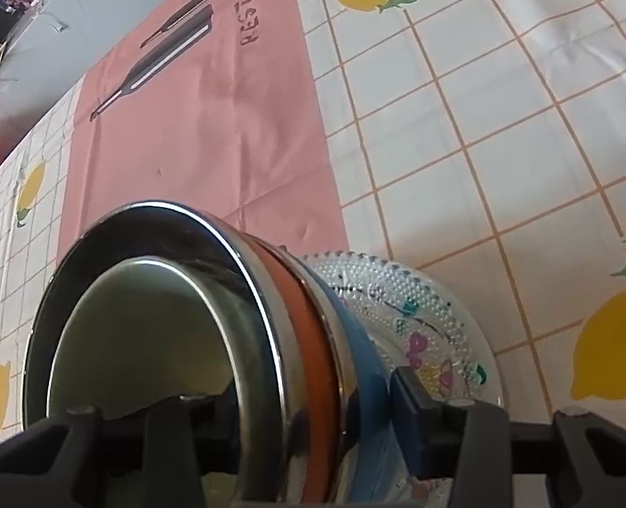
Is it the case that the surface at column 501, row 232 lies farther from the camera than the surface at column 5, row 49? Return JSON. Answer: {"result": false}
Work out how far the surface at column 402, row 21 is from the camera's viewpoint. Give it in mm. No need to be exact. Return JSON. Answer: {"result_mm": 283}
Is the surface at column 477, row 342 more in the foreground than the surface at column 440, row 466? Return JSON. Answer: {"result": false}
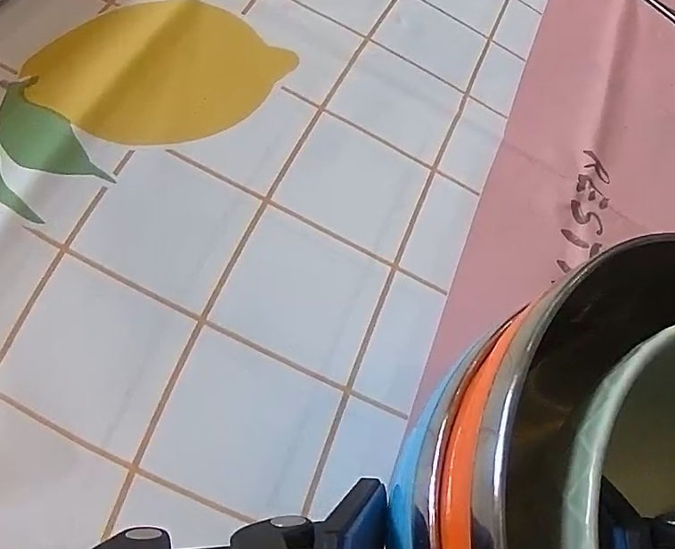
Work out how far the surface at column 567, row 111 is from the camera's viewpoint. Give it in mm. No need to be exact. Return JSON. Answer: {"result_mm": 296}
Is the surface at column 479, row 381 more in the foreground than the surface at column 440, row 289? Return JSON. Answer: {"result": true}
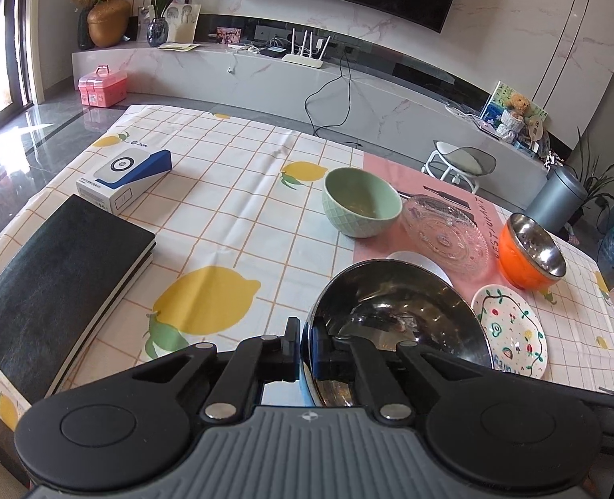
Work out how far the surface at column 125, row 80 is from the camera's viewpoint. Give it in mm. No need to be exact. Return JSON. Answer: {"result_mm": 1282}
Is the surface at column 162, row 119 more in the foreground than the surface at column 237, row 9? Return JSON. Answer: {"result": true}
